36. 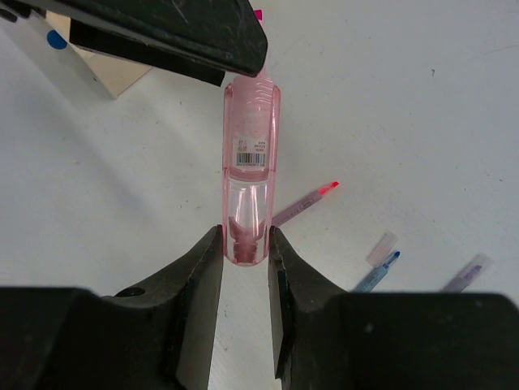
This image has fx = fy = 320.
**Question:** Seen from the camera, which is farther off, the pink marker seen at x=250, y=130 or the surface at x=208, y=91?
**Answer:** The surface at x=208, y=91.

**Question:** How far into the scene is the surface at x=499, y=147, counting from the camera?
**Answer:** Approximately 370 mm.

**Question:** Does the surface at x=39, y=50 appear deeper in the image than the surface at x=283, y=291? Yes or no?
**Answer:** Yes.

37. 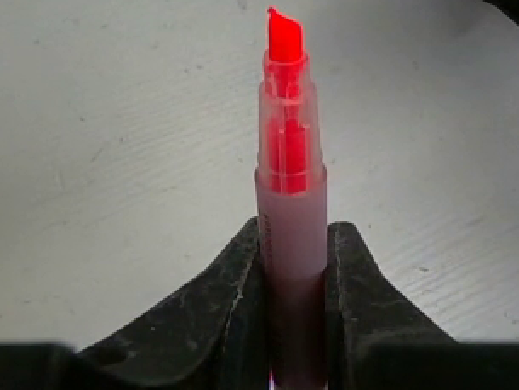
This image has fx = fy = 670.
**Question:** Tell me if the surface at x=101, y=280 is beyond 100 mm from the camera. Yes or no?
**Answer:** Yes.

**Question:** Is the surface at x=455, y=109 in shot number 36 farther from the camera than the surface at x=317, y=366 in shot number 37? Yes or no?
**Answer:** Yes.

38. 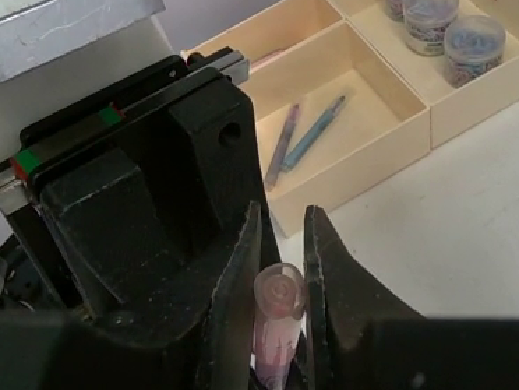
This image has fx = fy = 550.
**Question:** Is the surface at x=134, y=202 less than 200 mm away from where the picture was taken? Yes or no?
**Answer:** Yes.

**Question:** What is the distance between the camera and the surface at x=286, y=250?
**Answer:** Approximately 517 mm.

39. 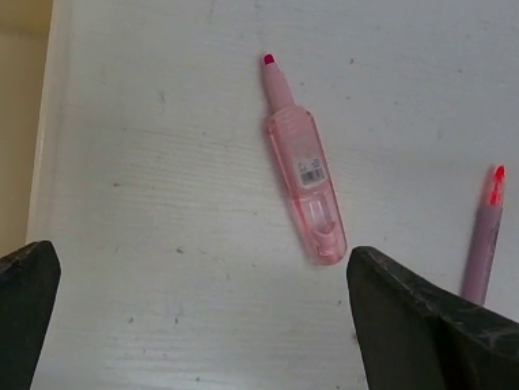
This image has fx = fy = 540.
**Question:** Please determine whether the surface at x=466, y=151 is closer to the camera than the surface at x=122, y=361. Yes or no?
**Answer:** No.

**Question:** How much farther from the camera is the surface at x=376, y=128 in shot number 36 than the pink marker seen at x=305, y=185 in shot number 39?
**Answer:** 82 mm.

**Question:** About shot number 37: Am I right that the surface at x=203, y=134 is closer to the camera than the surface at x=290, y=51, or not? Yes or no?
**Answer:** No.

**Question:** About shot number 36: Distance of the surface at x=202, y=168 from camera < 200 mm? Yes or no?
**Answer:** No.

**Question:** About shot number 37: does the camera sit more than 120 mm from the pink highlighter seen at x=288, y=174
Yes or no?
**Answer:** No.

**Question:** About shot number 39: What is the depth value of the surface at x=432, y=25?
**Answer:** Approximately 330 mm.

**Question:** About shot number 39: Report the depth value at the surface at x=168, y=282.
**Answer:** Approximately 274 mm.

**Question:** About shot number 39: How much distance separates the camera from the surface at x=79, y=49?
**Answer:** Approximately 267 mm.

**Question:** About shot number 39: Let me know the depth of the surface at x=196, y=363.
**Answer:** Approximately 276 mm.

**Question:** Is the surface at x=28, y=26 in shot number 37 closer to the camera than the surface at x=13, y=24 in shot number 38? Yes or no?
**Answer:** No.

